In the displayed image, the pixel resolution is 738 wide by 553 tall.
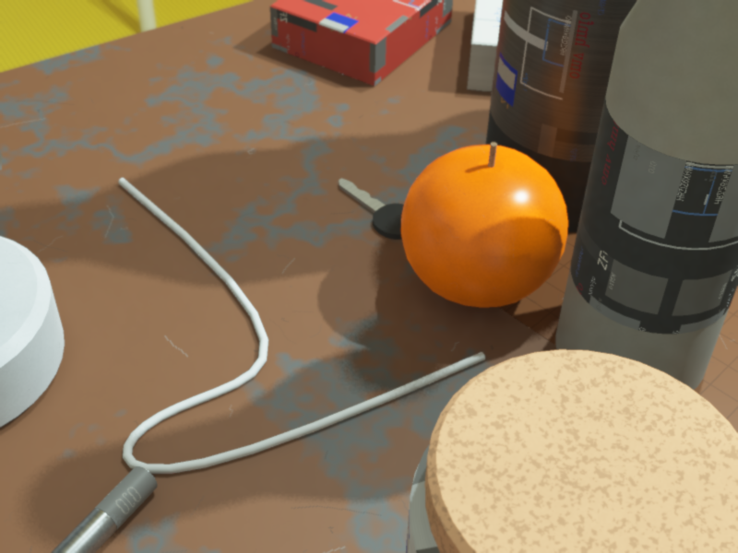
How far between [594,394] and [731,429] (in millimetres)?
34

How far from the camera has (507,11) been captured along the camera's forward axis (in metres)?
0.419

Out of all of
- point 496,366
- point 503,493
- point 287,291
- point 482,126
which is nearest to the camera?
point 503,493

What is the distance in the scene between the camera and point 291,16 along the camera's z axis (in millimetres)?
550

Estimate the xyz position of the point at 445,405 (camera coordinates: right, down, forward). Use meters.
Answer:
(0.029, 0.049, 0.390)

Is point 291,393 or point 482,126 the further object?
point 482,126

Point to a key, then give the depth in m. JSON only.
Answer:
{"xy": [381, 211], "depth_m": 0.467}

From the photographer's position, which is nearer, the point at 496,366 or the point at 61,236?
the point at 496,366

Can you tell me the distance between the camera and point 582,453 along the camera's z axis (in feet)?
0.812

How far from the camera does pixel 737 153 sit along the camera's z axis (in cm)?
30.9

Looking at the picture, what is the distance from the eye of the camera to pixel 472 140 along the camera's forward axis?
0.513m

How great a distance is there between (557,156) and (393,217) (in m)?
0.079

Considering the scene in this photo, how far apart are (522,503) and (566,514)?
0.40 inches

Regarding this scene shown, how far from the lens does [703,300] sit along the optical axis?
1.158 ft

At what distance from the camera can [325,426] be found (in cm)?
37.9

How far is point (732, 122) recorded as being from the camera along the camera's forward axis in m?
0.300

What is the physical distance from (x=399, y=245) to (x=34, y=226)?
164 mm

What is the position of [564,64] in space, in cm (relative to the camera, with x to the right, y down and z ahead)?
(7.7, -8.4, 40.7)
